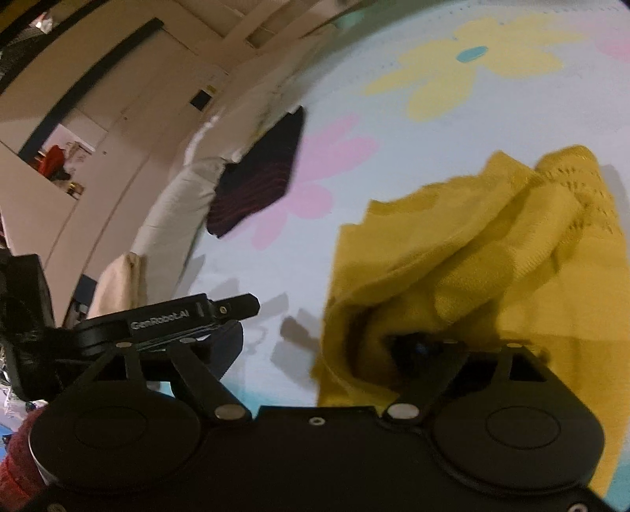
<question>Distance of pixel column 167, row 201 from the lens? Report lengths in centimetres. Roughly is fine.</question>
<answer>56</answer>
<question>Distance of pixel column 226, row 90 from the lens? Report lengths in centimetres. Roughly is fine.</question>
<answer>85</answer>
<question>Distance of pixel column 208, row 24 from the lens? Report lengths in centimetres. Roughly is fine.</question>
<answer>82</answer>
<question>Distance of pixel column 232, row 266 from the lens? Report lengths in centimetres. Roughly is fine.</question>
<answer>40</answer>
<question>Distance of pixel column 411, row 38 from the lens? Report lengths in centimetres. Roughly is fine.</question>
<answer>40</answer>
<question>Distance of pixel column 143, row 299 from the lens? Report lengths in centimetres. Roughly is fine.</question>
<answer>47</answer>
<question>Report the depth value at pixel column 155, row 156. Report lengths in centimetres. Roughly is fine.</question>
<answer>76</answer>
